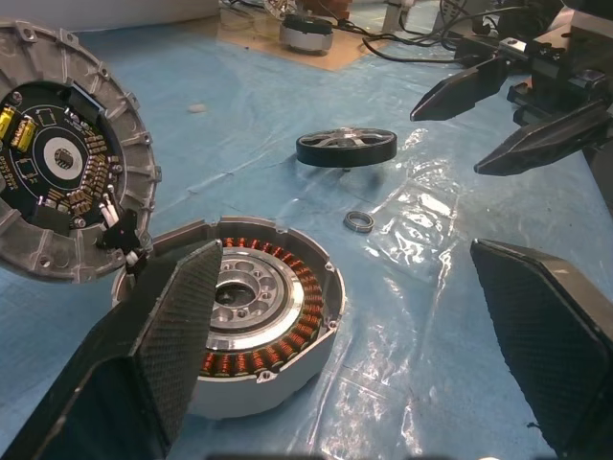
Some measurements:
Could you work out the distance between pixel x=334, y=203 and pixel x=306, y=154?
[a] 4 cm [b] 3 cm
a
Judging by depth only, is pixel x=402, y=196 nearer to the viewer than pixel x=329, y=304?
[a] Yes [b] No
b
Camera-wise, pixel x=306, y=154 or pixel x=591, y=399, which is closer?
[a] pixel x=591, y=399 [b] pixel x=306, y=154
a
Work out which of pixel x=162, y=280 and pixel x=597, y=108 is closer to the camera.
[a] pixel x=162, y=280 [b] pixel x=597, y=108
a
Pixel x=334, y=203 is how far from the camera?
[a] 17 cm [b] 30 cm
b
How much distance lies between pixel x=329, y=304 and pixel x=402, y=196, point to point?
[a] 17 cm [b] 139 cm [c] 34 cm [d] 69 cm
a
